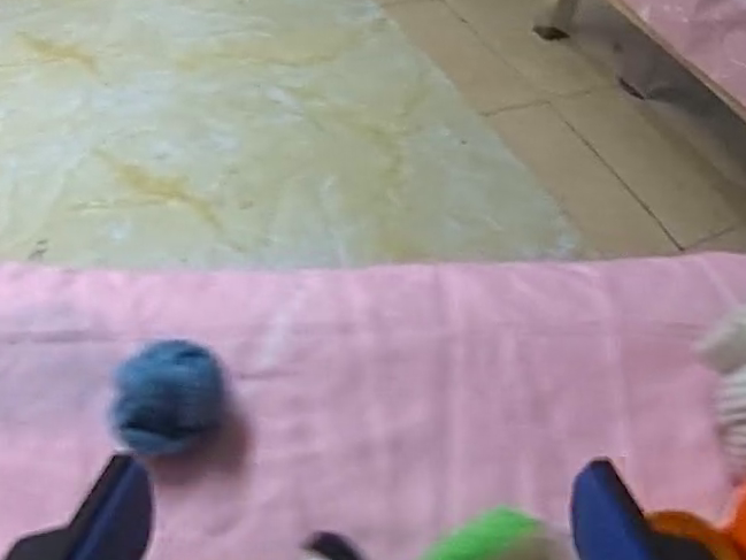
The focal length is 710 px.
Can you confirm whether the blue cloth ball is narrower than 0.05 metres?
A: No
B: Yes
B

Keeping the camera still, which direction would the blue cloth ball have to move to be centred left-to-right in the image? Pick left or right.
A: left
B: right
B

